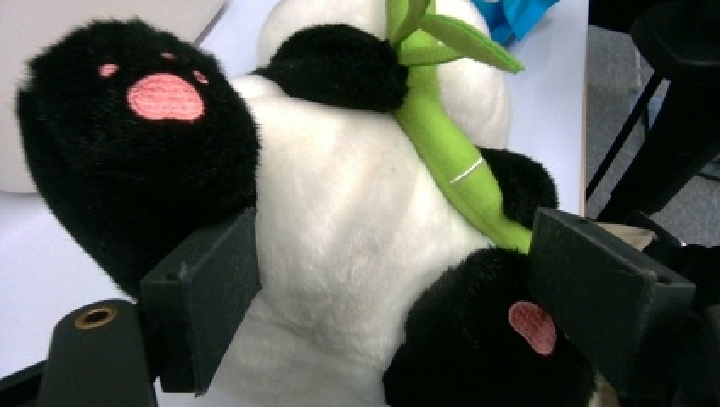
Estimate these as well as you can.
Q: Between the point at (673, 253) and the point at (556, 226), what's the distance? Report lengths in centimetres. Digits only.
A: 36.3
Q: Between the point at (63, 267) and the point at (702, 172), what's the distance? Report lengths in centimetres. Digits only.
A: 158.2
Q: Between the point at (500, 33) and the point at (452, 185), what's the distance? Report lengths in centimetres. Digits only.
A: 23.2
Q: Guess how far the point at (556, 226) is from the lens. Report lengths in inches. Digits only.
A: 3.3
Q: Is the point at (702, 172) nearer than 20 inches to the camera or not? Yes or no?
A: No.
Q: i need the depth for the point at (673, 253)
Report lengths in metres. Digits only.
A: 0.345
